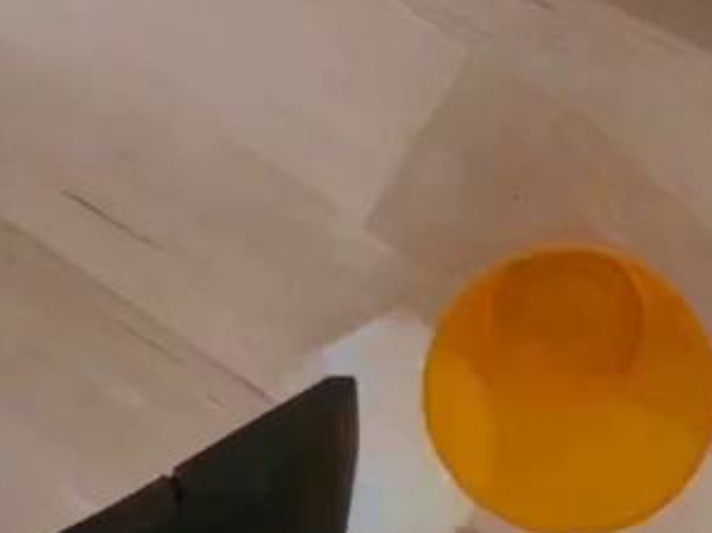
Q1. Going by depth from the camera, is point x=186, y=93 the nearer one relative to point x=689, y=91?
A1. No

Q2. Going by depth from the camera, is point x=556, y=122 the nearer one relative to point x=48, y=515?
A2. Yes

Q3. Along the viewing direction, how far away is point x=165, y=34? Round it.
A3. 19cm

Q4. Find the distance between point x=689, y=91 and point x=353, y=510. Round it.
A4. 12cm

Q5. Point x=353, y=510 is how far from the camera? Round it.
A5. 19cm

